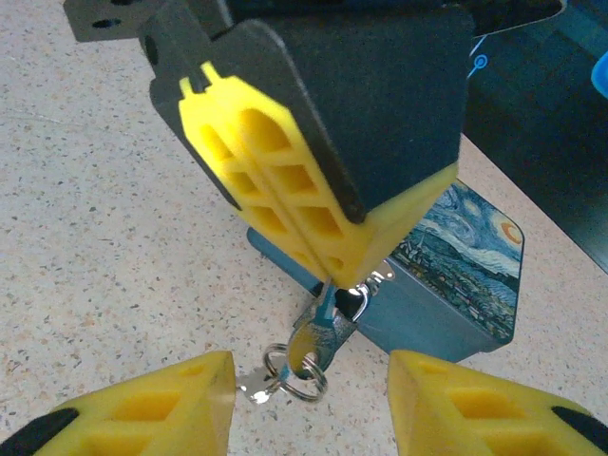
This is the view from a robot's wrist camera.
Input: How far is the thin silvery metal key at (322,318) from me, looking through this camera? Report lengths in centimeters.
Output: 9.8 centimeters
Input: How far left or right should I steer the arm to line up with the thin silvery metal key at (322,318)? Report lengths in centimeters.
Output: 0.3 centimeters to the right
